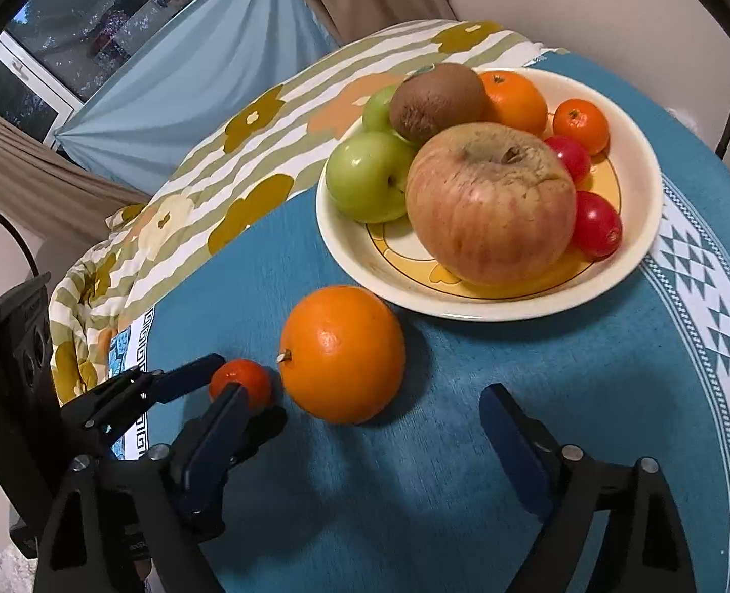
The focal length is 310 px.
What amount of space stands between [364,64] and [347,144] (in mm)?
807

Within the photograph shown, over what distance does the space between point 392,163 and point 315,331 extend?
0.091 metres

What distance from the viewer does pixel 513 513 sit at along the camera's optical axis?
0.098 meters

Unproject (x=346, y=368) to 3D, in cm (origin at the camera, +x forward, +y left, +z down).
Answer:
(11.2, 0.7, 2.6)

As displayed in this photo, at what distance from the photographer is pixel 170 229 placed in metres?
0.800

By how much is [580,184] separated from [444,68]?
0.094 m

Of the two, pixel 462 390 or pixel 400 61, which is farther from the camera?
pixel 400 61

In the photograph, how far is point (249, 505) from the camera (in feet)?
0.496

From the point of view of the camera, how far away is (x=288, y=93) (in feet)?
2.678

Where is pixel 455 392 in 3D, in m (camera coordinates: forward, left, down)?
(0.134, -0.042, 0.044)

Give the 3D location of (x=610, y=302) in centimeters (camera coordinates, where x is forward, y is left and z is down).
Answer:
(11.5, -11.8, 0.2)

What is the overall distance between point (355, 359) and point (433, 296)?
44 millimetres

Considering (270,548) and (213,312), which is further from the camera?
(213,312)

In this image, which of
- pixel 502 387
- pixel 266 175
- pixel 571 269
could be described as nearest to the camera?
pixel 502 387

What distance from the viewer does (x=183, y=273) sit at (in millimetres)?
681

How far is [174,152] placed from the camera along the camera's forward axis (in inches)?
46.74

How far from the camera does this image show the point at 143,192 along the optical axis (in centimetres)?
125.0

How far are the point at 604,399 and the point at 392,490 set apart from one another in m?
0.106

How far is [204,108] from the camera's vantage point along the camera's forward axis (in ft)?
3.578

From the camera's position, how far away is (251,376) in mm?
162

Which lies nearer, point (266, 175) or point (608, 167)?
point (608, 167)

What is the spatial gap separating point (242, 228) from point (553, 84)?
2.013ft

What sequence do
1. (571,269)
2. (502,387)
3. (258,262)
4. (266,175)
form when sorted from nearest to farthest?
(502,387)
(571,269)
(258,262)
(266,175)
